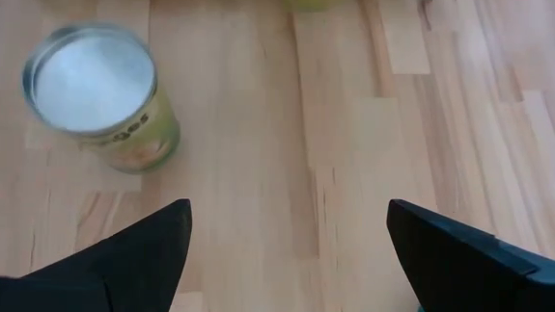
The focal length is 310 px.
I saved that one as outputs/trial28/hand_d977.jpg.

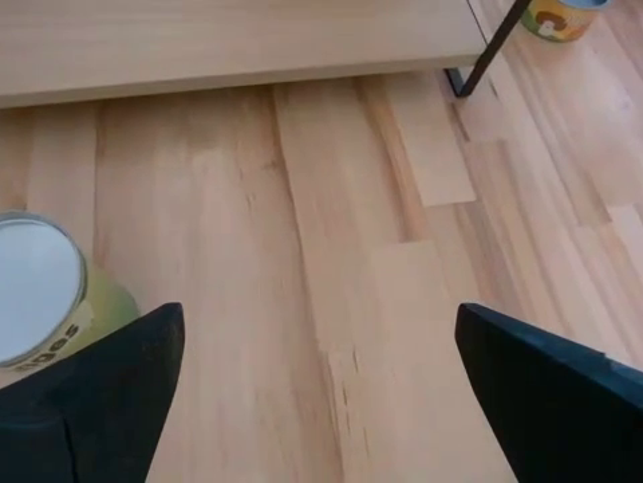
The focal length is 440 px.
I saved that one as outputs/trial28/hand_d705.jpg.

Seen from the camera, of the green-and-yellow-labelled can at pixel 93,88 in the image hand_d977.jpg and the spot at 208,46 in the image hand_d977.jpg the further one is the spot at 208,46 in the image hand_d977.jpg.
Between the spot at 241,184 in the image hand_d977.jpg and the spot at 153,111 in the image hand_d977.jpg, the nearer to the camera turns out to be the spot at 153,111 in the image hand_d977.jpg.
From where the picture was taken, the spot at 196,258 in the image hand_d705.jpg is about 28.6 centimetres away.
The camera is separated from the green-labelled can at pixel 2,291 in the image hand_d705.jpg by 16.7 centimetres.
